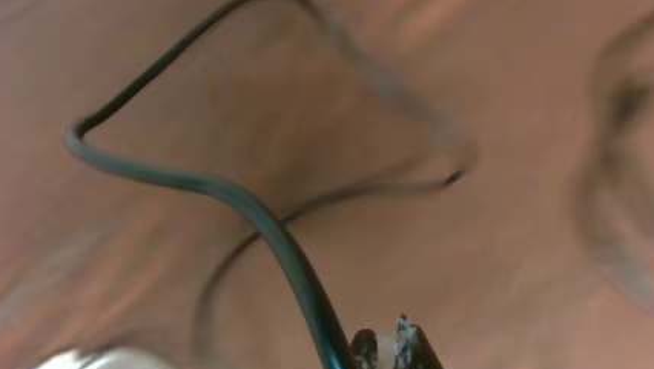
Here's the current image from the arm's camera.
What's the z-distance of the spot at pixel x=195, y=319 from the camera?
1) 87.0 cm 2) 47.8 cm 3) 26.3 cm
Answer:
3
Camera distance of the spot at pixel x=160, y=209?
1) 7.6 cm 2) 28.3 cm 3) 14.7 cm 4) 3.9 cm
Answer:
2
camera to the spot at pixel x=375, y=136 distance pls
1) 28.2 cm 2) 13.9 cm 3) 57.2 cm 4) 115.8 cm
Answer:
1
Is it more than 40 cm from the camera to the spot at pixel x=373, y=106?
1) No 2) Yes
Answer:
1
what is distance of the spot at pixel x=163, y=314 to the camera
1) 17.1 cm 2) 26.5 cm
Answer:
2
